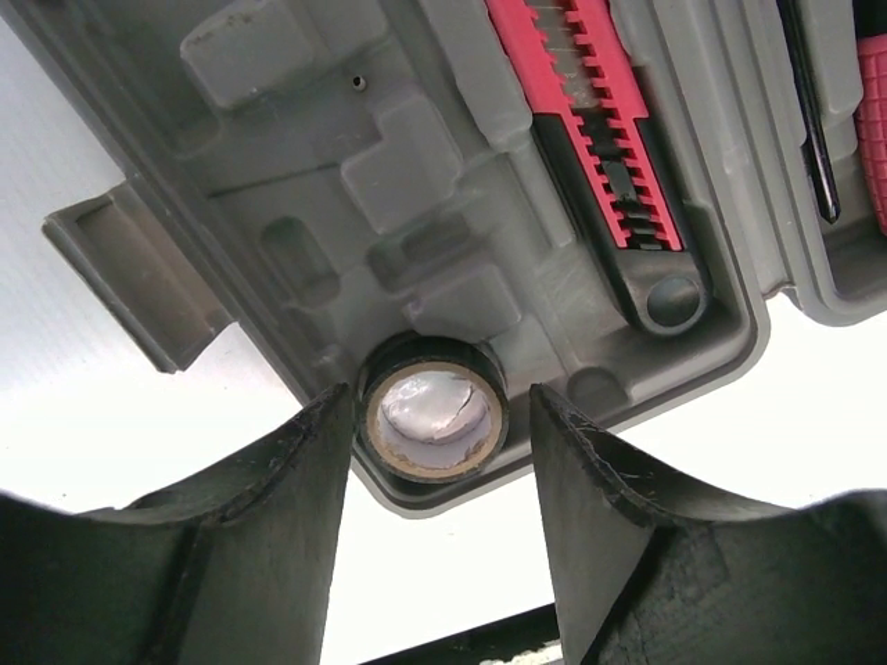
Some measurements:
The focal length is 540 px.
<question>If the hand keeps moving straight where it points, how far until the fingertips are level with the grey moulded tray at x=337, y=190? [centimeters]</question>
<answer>About 3.5 centimeters, forward only.</answer>
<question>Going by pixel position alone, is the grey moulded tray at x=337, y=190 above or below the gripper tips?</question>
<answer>In the image, the grey moulded tray at x=337, y=190 is above the gripper tips.</answer>
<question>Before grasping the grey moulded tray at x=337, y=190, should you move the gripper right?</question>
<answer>no</answer>
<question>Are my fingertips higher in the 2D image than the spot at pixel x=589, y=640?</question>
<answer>Yes.</answer>
